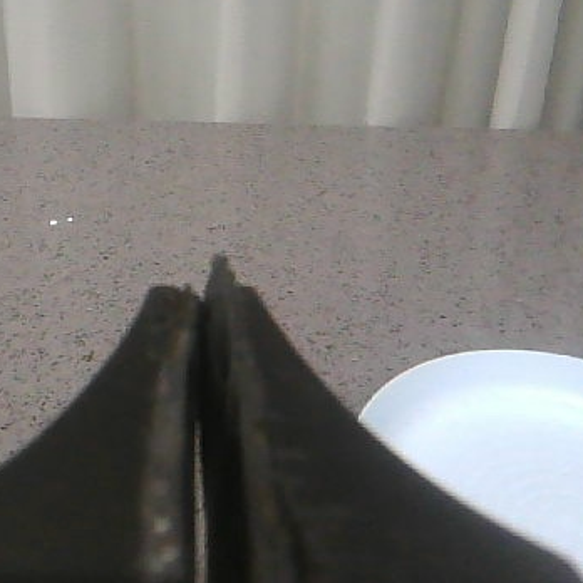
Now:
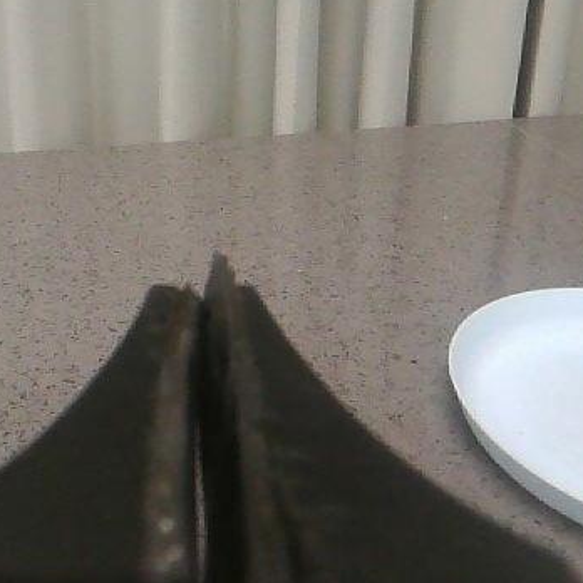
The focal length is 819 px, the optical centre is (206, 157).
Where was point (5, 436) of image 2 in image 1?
hidden
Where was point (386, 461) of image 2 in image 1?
on the gripper
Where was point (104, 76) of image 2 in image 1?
[314, 52]
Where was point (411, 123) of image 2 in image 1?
out of view
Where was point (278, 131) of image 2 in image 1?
[497, 126]
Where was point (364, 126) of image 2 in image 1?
out of view
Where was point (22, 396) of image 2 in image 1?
hidden
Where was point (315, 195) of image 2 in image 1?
[539, 208]
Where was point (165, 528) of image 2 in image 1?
on the gripper
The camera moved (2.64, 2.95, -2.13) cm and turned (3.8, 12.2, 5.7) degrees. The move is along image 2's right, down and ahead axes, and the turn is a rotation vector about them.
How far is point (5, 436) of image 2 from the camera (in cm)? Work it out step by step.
Same point in image 1: hidden, so can't triangulate
Estimated depth: about 37.8 cm
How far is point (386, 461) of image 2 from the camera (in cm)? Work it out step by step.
Same point in image 1: it moves with the camera, so can't triangulate
Estimated depth: about 7.2 cm
